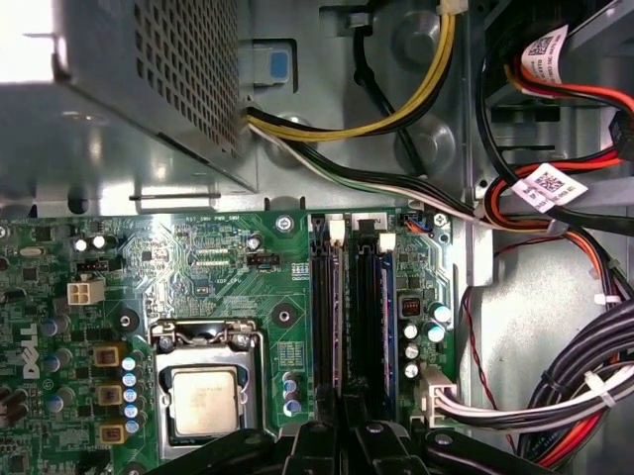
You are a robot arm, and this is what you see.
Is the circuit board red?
No, the circuit board is green.
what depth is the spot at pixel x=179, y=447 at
7.1 inches
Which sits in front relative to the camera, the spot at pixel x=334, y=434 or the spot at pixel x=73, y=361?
The spot at pixel x=334, y=434
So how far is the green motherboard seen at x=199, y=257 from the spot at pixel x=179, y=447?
3.5 inches
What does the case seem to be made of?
It seems to be made of bare grey metal.
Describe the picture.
A black gripper reaches over the inside of an open desktop computer, with a green Dell motherboard, a processor, memory sticks, a perforated metal box and bundles of coloured cables.
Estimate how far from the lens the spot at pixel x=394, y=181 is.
7.1 inches
